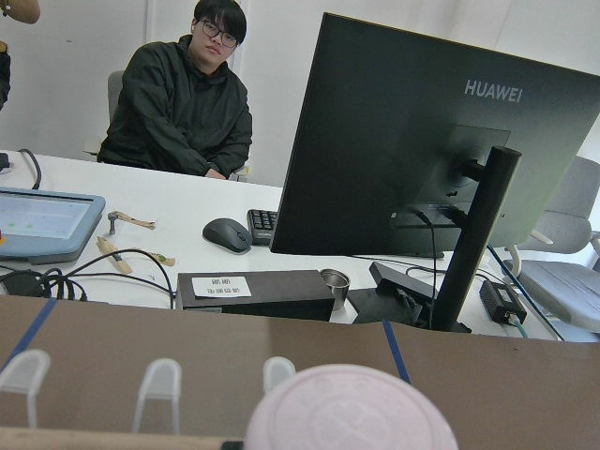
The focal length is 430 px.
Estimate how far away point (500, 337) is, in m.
0.585
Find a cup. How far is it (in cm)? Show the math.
Pixel: (338, 281)
Endpoints: (332, 269), (343, 301)
Apparent size = sqrt((343 - 332)^2 + (301 - 269)^2) = 34 px
True size: about 6.1 cm
Distance from the camera = focal length * true size / apparent size = 430 * 6.1 / 34 = 77.1 cm
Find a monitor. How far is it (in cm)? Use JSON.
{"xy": [403, 107], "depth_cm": 54.9}
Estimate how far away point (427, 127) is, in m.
0.577
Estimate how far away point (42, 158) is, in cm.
106.9
